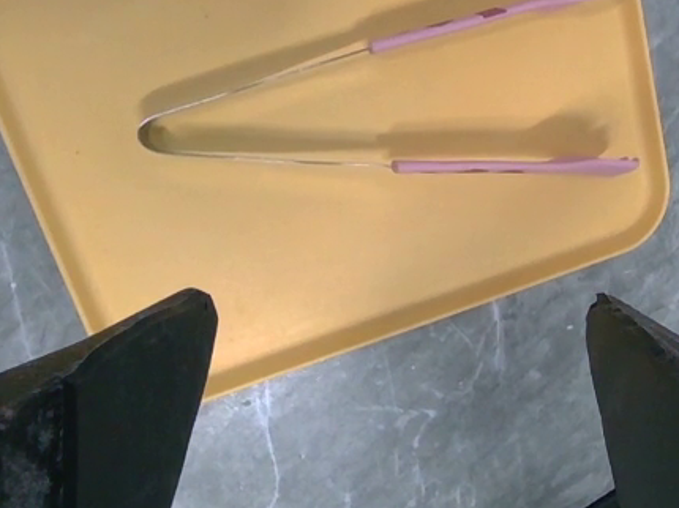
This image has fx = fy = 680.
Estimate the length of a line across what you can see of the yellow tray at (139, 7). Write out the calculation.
Physical size ≈ 31.3 cm
Edge pixels: (26, 186), (646, 49)
Size in the image = √((646 - 26)² + (186 - 49)²) = 635 px
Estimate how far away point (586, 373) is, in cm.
40.7
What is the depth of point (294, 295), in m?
0.349
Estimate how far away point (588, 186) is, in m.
0.378
